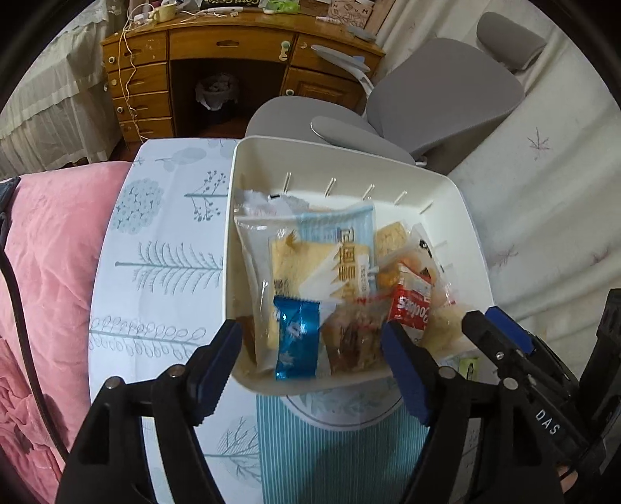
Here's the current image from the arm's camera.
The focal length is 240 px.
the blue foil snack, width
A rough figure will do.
about 0.03 m

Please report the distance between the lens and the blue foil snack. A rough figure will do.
about 0.18 m

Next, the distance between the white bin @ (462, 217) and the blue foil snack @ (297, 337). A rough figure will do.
about 0.29 m

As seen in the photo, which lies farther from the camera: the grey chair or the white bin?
the grey chair

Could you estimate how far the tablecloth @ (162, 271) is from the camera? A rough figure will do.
about 0.24 m

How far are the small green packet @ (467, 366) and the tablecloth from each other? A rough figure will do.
about 0.44 m

